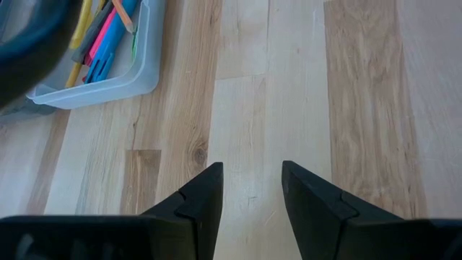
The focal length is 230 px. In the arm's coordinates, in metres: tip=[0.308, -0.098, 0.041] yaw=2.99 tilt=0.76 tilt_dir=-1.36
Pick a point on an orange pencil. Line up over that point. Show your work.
Orange pencil: at (125, 17)
Where the gripper would land: (273, 186)
Gap right in the image ≈ -0.134 m
Gap up in the image ≈ 0.170 m
Image right, in the arm's axes = (cos(yaw), sin(yaw)) = (cos(2.99), sin(2.99)) = (-0.989, 0.151)
Image up, in the arm's axes = (-sin(yaw), cos(yaw)) = (-0.151, -0.989)
Move = gap right × image right + gap up × image up = -0.134 × (-0.989, 0.151) + 0.170 × (-0.151, -0.989) = (0.107, -0.188) m
New position = tip + move = (0.308, -0.098) + (0.107, -0.188) = (0.415, -0.286) m
Distance to move = √(0.107² + (-0.188)²) = 0.216 m
Lined up already (within 0.02 m)? 0.216 ≥ 0.02, so no
